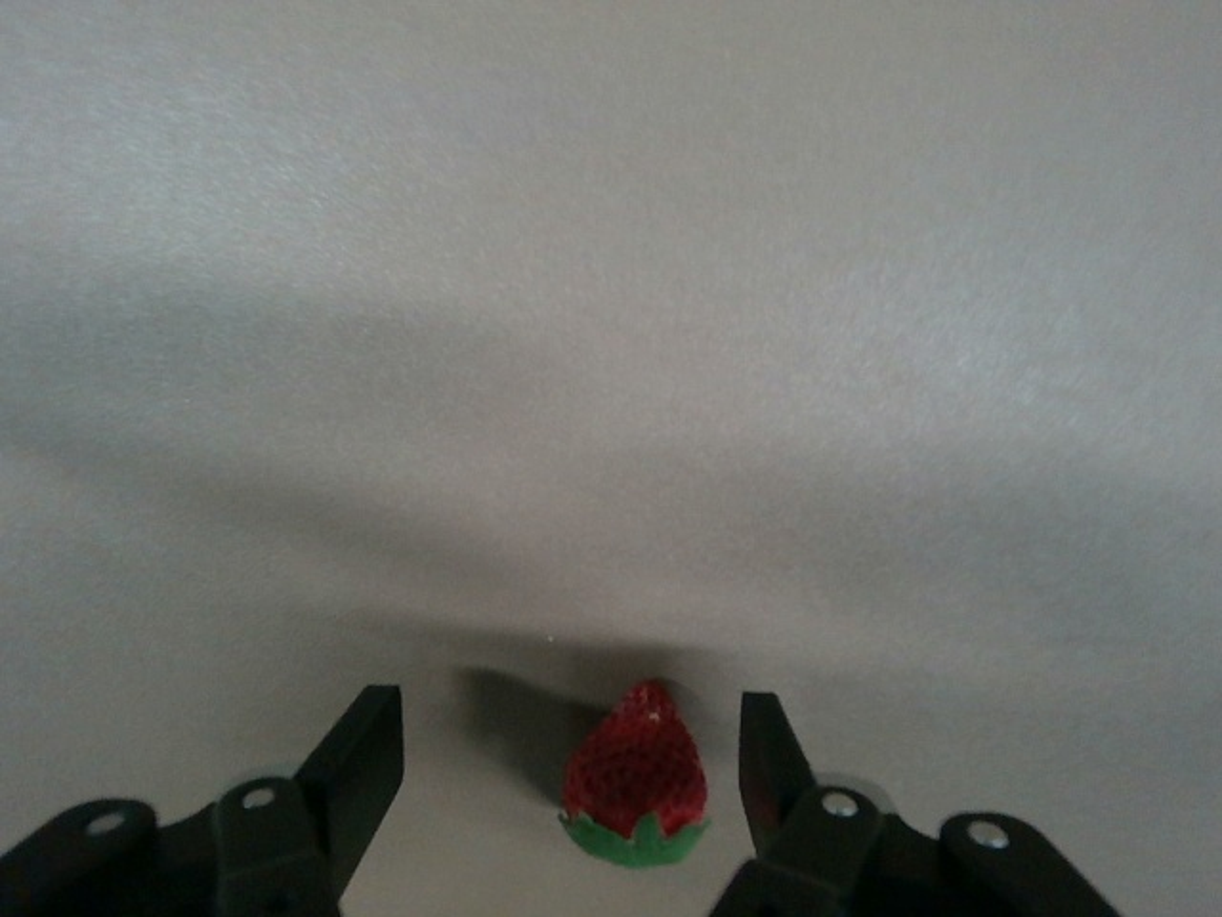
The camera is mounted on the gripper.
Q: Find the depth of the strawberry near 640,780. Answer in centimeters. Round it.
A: 16 centimeters
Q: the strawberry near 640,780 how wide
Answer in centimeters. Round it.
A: 3 centimeters
